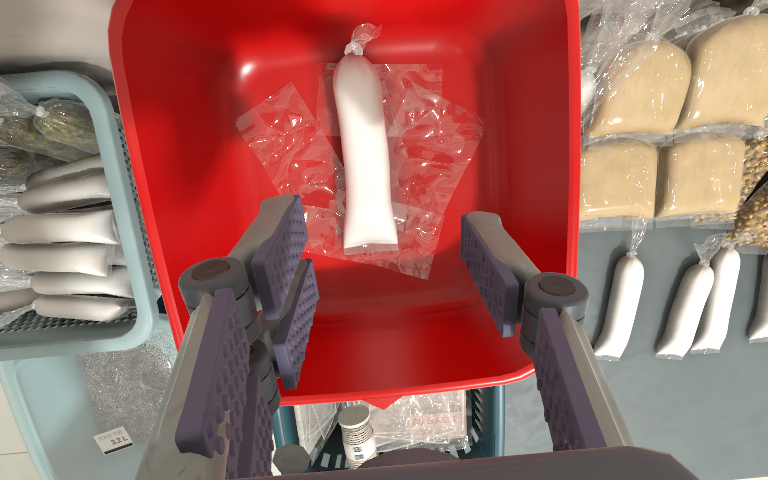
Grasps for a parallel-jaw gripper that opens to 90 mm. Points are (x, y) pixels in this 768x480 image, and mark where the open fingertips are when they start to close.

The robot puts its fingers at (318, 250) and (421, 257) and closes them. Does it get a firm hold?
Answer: No

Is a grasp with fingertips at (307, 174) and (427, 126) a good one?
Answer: Yes

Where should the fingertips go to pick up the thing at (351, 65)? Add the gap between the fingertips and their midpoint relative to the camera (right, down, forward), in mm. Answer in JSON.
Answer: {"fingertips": [[325, 158], [407, 155]], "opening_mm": 49, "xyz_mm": [-10, -49, 231]}

